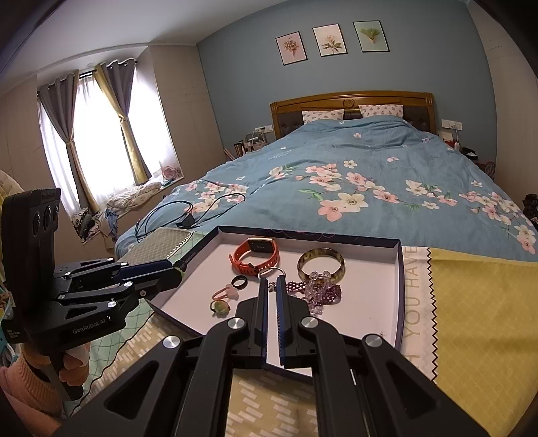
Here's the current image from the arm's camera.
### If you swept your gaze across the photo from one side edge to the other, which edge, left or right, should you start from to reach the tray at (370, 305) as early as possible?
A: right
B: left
A

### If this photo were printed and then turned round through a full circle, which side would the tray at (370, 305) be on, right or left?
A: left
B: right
B

